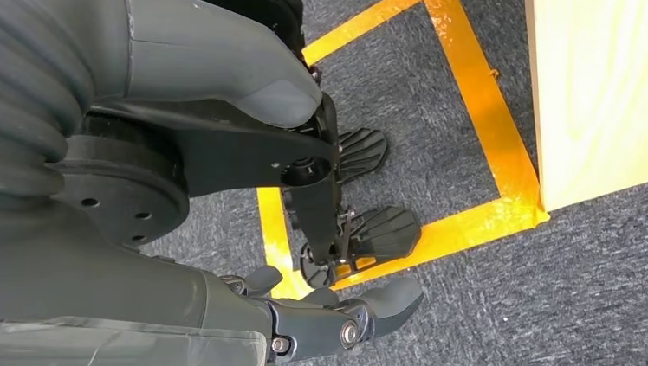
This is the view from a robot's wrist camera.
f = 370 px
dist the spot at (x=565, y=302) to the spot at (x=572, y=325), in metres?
0.032 meters
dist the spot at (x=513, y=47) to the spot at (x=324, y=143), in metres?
0.549 meters
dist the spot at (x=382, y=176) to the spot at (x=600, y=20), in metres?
0.530 meters
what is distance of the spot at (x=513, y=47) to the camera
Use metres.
0.690 meters
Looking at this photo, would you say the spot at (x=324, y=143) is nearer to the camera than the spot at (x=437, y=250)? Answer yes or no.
Yes
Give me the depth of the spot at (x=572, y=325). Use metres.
0.521 meters
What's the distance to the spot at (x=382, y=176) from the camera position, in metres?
0.745 meters
